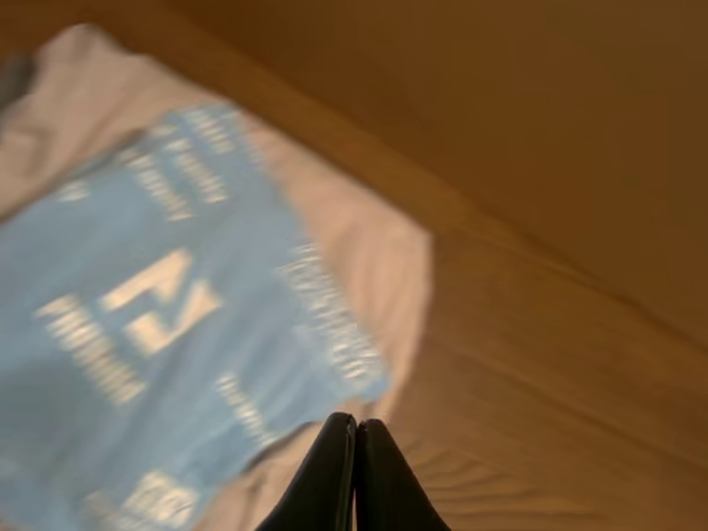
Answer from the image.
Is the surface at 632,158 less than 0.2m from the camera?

no

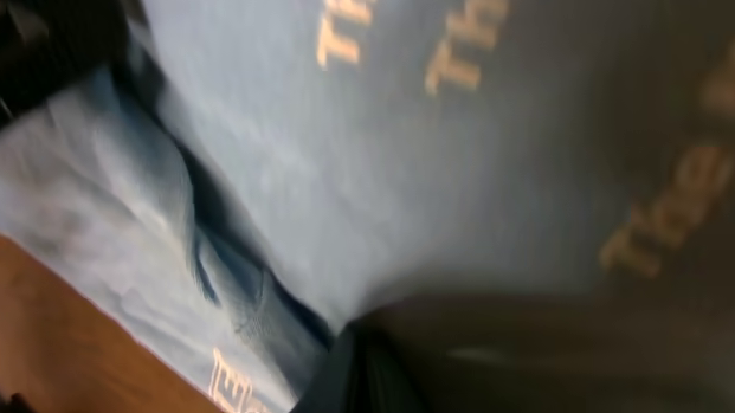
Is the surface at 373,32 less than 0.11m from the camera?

yes

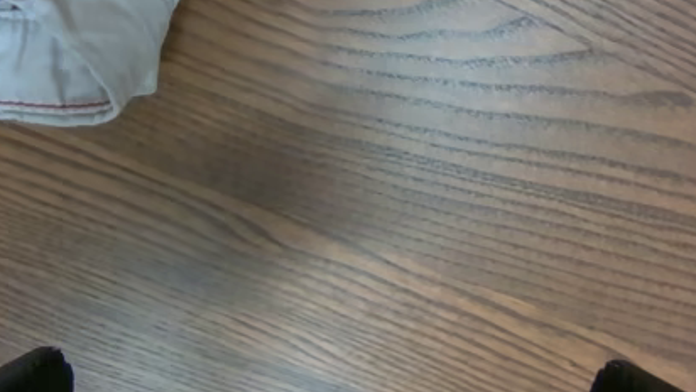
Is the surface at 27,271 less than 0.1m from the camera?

no

